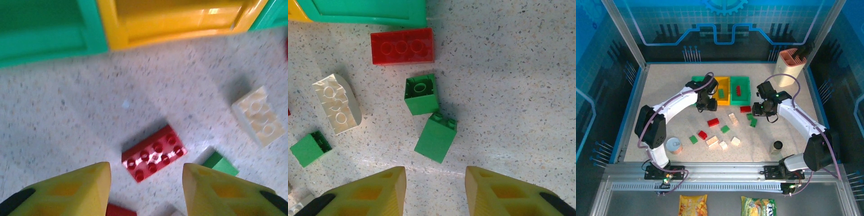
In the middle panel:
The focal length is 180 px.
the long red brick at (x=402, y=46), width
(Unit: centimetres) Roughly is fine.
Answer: roughly 3 centimetres
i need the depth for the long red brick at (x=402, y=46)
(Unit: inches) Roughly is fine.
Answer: roughly 7 inches
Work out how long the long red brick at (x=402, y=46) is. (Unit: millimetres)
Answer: roughly 66 millimetres
